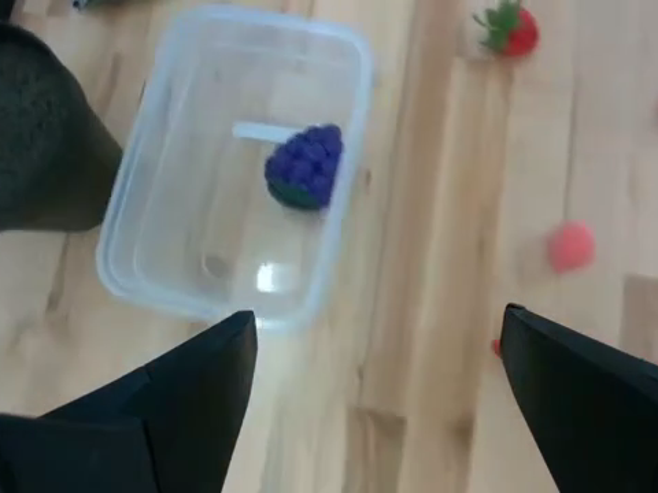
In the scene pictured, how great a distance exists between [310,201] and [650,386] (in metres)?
0.228

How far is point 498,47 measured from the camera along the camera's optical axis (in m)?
0.322

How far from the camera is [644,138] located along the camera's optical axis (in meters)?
0.310

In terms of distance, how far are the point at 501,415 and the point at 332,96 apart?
0.252m

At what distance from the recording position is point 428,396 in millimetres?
289

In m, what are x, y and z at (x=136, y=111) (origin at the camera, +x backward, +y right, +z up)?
(-0.341, -0.147, 0.103)

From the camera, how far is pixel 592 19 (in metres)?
0.330

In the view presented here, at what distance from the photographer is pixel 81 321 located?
1.027ft

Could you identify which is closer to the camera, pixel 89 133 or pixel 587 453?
pixel 587 453

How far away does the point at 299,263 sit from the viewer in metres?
0.310

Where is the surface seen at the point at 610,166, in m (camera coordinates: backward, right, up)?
(-0.308, 0.198, 0.056)

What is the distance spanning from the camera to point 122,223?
0.237 m

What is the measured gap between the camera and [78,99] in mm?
249

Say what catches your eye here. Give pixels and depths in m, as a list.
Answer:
- tupperware (167, 206): 0.325 m

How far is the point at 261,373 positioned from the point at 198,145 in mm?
172

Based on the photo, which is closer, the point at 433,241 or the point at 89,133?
the point at 89,133

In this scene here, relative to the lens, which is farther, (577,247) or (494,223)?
(494,223)

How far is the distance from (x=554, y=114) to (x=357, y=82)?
0.545 ft
